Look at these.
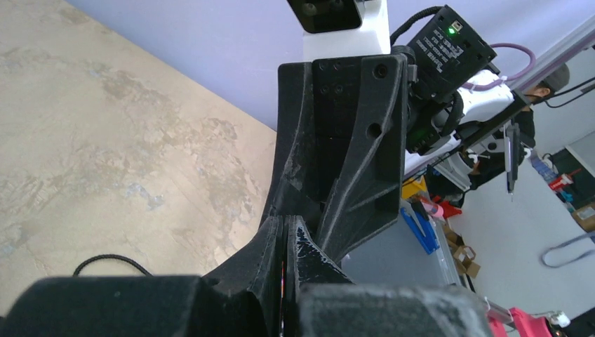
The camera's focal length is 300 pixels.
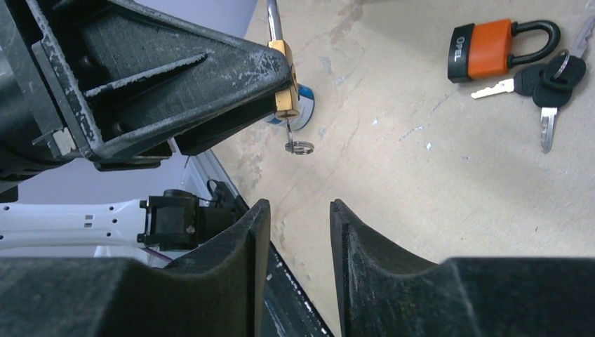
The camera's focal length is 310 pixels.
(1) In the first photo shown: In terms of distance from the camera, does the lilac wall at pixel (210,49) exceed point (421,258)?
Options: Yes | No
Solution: No
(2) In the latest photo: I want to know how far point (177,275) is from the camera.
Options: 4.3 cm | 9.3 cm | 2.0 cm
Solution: 4.3 cm
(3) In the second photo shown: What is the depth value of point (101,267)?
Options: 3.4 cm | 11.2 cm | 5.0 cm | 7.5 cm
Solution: 3.4 cm
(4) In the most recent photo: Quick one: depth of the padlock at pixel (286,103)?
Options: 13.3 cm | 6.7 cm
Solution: 13.3 cm
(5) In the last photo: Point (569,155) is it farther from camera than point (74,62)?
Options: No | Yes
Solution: Yes
